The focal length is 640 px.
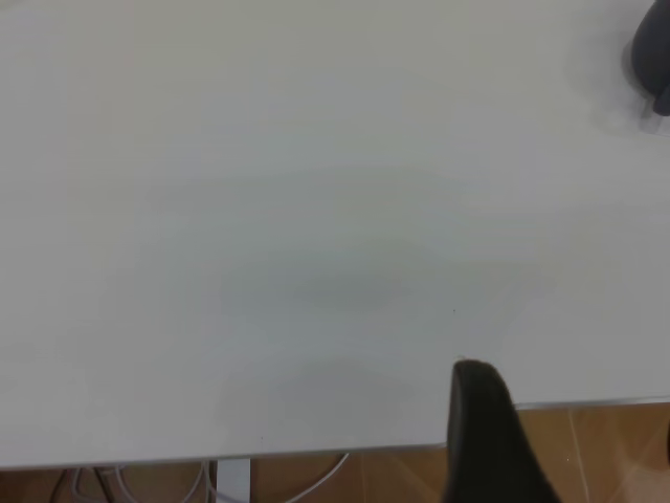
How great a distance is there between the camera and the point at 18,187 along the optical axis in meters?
0.53

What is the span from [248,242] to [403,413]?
0.18 meters

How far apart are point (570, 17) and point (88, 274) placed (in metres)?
0.49

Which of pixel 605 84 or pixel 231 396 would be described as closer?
pixel 231 396

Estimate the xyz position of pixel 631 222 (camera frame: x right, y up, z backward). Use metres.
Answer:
(0.233, 0.029, -0.520)

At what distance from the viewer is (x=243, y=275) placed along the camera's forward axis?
0.50 m

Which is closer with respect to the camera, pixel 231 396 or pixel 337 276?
pixel 231 396

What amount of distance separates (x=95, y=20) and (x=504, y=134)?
1.309 feet

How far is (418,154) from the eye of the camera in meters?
0.55

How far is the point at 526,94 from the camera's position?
1.896ft

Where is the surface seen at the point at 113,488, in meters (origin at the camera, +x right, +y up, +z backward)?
(-0.532, -0.535, -1.508)

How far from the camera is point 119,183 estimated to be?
0.54 meters

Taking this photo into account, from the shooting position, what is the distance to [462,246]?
1.673 ft

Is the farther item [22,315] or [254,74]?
[254,74]

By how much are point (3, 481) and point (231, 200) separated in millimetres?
1346

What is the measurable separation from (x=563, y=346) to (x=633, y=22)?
344 millimetres

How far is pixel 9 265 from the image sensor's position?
50.2 centimetres

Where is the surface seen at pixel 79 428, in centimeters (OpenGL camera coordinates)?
(-18.2, -11.7, -44.7)

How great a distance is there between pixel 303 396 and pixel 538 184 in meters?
0.26

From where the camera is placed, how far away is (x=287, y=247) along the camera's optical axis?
1.671 ft

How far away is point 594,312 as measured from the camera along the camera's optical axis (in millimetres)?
485

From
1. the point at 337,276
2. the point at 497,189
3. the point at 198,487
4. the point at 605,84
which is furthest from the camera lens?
the point at 198,487

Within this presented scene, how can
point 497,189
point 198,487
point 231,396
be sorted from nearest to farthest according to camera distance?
point 231,396, point 497,189, point 198,487
